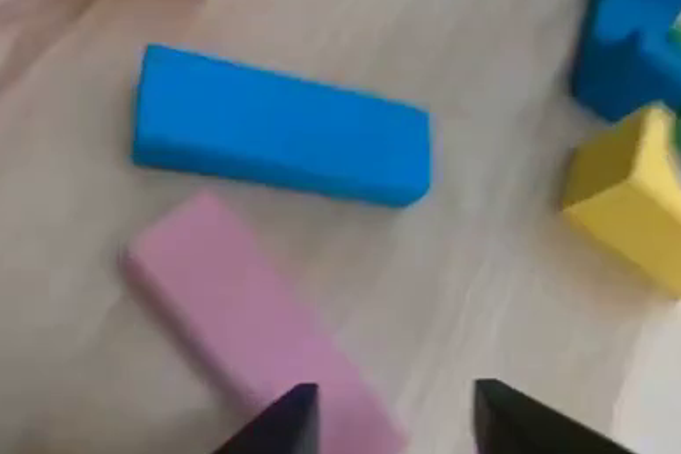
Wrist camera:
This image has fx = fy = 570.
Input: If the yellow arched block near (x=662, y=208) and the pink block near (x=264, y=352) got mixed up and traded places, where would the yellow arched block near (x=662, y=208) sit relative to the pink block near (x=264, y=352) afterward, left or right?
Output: left
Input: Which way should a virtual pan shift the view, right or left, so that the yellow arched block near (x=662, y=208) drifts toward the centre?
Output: right
